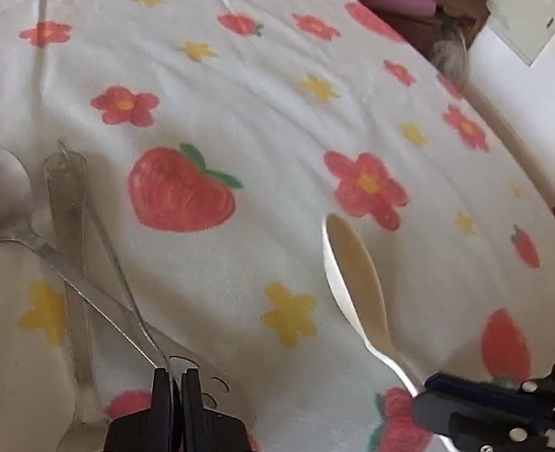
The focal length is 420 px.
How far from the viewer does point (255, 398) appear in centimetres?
14.2

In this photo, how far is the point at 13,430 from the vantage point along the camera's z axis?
0.10m

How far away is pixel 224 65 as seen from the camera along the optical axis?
0.828 feet

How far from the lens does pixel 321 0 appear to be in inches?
15.29

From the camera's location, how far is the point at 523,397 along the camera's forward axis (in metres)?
0.14

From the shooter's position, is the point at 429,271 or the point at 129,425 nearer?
the point at 129,425

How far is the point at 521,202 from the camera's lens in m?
0.31

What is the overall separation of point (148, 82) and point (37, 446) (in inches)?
7.56

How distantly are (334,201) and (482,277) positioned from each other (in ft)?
0.35

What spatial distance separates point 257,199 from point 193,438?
12.8 cm

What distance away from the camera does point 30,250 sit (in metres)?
0.14

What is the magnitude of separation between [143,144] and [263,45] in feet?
0.47

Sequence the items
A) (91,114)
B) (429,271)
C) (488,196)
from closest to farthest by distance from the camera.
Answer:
1. (91,114)
2. (429,271)
3. (488,196)

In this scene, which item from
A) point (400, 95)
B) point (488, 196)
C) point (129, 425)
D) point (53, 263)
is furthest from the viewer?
point (400, 95)

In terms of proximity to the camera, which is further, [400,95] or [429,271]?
[400,95]

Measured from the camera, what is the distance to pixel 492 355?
0.662ft

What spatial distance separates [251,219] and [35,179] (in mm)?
98

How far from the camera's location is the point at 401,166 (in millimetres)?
257

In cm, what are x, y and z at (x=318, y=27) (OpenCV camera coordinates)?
(4.4, -17.4, 34.0)

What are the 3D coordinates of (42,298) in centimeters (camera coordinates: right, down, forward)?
(-8.4, 2.5, 13.2)

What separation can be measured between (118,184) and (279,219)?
74 mm

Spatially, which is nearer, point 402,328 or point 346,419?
point 346,419

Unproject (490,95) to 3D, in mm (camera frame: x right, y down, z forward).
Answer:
(903, -547, 1509)
